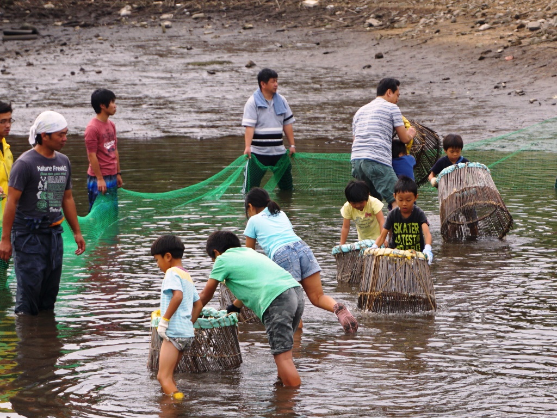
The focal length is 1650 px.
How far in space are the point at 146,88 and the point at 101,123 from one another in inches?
989

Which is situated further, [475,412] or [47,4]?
[47,4]

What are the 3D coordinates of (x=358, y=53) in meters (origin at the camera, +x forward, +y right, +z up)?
(45.84, 2.22, 4.33)

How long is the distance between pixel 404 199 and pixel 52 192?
294 cm

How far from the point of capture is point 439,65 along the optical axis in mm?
41344

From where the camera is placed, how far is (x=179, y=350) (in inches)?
416

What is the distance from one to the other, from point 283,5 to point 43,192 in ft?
143

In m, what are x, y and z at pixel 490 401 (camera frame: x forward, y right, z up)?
(9.97, 1.28, -1.16)

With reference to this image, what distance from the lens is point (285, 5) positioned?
56.3 m

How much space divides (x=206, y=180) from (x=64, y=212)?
744 cm

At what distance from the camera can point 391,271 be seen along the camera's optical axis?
44.7 ft

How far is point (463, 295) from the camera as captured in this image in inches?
568

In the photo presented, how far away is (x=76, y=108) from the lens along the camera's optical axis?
4012cm

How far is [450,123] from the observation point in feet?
111

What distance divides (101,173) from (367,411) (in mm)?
9438

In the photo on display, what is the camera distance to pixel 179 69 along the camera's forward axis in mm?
46437

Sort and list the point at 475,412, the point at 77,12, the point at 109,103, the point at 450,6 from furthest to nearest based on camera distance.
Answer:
the point at 77,12
the point at 450,6
the point at 109,103
the point at 475,412

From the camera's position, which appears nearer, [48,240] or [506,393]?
[506,393]

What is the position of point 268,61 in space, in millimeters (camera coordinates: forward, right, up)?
(46250, -267, 4144)

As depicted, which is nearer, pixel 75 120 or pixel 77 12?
pixel 75 120

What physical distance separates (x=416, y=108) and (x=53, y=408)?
26893mm

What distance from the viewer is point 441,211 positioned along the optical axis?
18.5 meters

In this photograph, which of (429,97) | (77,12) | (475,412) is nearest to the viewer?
(475,412)
